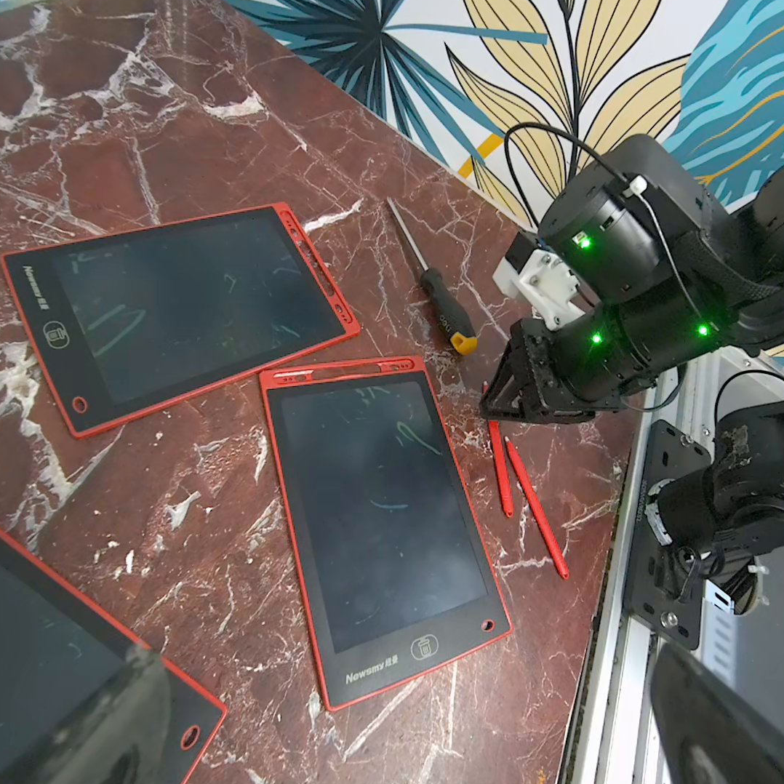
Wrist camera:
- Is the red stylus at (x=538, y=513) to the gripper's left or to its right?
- right
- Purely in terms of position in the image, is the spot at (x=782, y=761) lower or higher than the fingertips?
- lower
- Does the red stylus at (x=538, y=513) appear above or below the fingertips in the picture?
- above
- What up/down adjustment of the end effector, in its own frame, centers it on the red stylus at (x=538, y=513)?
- down 0.188 metres
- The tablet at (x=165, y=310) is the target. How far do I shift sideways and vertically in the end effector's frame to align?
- left 0.185 metres / down 0.031 metres
